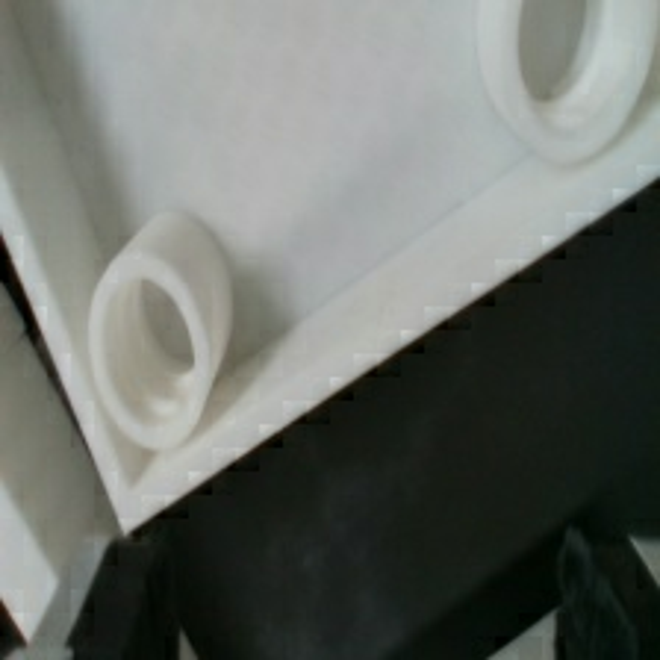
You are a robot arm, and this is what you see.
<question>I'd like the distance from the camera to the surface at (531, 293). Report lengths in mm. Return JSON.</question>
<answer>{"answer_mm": 140}</answer>
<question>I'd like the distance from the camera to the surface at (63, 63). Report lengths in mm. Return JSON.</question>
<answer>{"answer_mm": 131}</answer>
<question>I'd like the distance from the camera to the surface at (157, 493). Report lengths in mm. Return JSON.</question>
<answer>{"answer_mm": 131}</answer>
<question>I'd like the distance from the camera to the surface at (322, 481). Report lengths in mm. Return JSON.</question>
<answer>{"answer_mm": 159}</answer>
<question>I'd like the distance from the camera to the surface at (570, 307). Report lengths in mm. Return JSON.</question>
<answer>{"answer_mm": 141}</answer>
